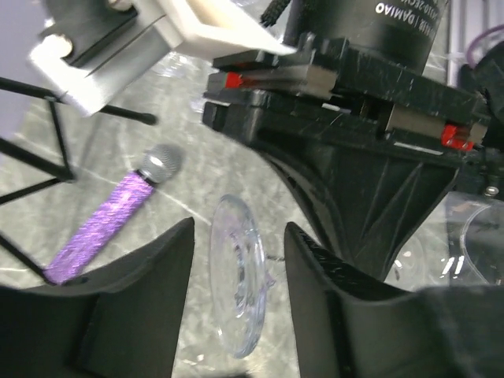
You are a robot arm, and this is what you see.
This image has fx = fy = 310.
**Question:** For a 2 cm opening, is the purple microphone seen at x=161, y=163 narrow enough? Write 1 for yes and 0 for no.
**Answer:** 0

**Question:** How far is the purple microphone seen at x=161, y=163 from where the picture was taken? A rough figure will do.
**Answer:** The camera sees the purple microphone seen at x=161, y=163 at a depth of 43 cm.

